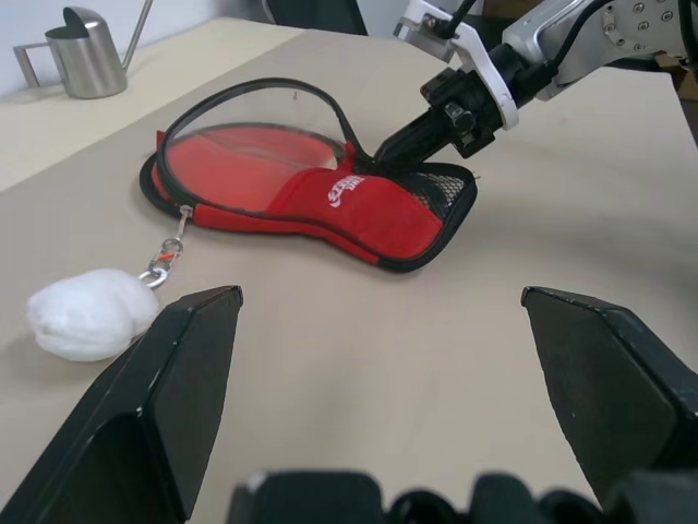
How much distance separates the camera from the spot at (x=269, y=222)? 12.3 in
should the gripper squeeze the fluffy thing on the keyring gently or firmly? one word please gently
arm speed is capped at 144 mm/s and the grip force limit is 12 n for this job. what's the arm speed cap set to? 144 mm/s
How far is it from the spot at (x=220, y=154) over to the spot @ (x=245, y=165)? 1.2 in
Which one's nearer, the spot at (x=627, y=368) or the spot @ (x=245, y=165)? the spot at (x=627, y=368)
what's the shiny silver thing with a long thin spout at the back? it looks like a small metal watering can.
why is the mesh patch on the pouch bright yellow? the mesh patch isn't yellow, it's dark.
Is the spot at (x=302, y=198) further away from the camera than the spot at (x=220, y=154)? no
